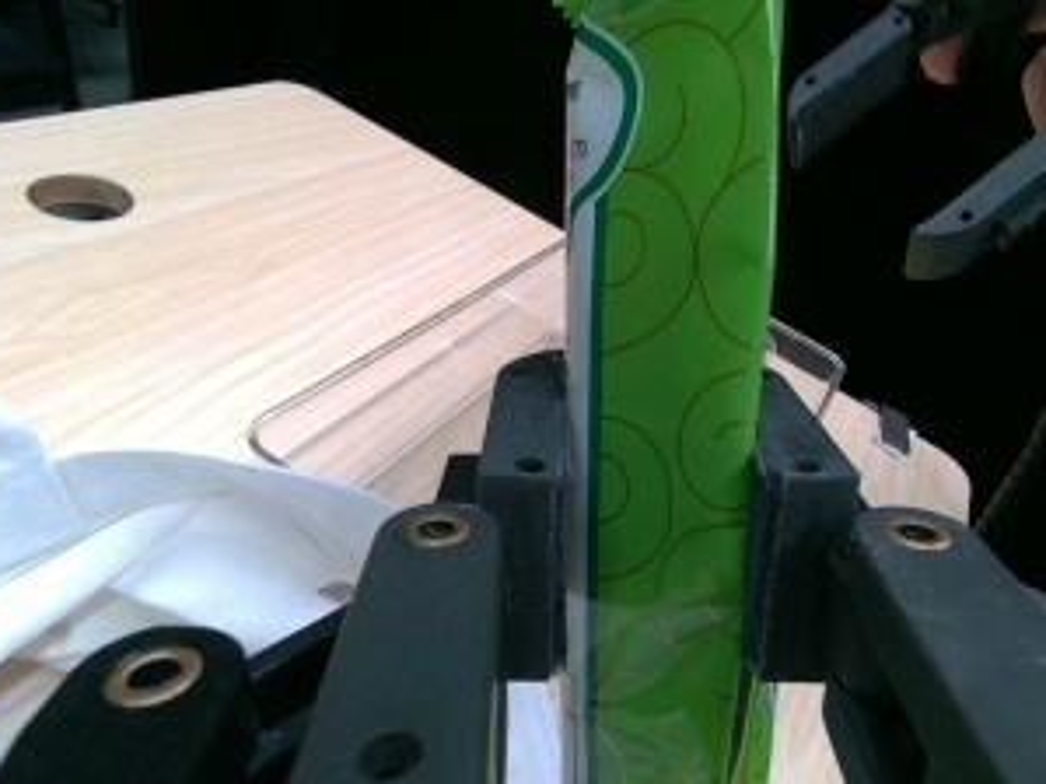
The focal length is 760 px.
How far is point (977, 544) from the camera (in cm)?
7.5
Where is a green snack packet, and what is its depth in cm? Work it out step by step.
Position in the image: (673, 61)
Opposite edges: (576, 419), (755, 420)
Span in pixels = sqrt((755 - 576)^2 + (420 - 419)^2) = 179 px
Physical span: about 2.0 cm
Depth = focal length * physical span / span in pixels = 760 * 2.0 / 179 = 8.5 cm
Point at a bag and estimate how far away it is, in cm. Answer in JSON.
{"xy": [26, 554], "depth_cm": 18.0}
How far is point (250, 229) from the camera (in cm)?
44.2
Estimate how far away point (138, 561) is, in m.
0.200
